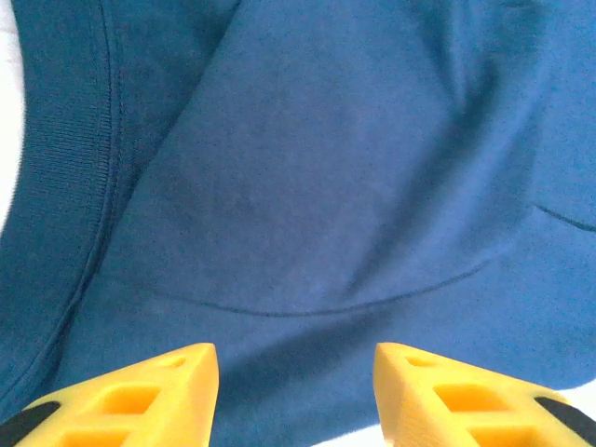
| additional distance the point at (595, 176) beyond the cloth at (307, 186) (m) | 0.096 |
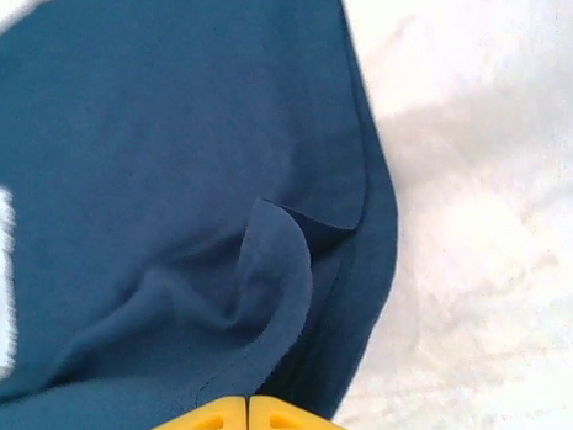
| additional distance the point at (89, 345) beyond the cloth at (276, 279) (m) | 0.044 |
